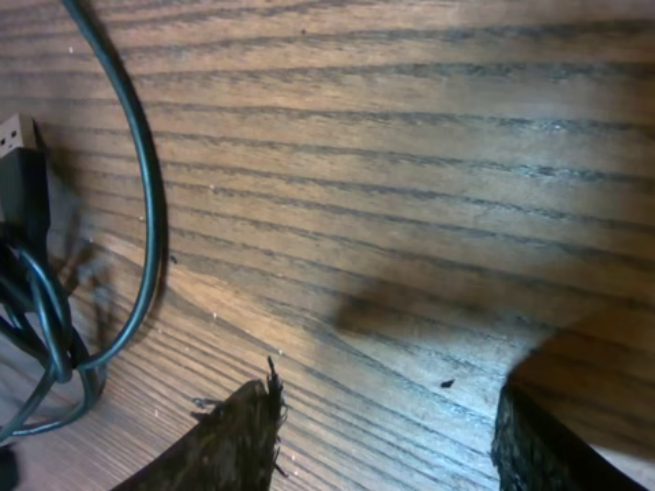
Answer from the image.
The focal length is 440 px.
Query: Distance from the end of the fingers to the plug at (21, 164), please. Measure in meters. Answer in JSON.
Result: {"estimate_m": 0.134}
